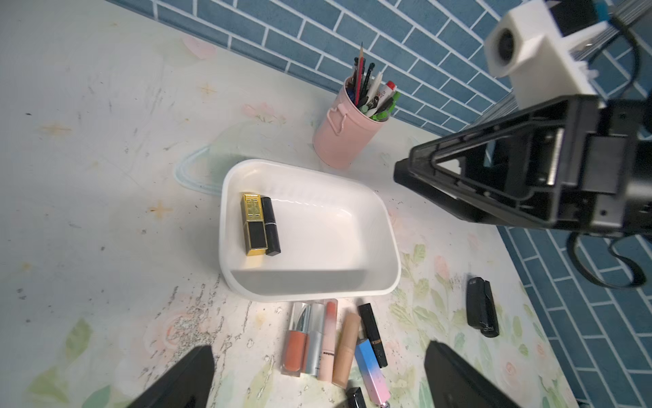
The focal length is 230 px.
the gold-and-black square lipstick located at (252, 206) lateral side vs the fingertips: left
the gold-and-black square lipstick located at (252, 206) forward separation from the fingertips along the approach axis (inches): 9
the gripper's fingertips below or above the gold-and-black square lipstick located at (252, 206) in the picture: below
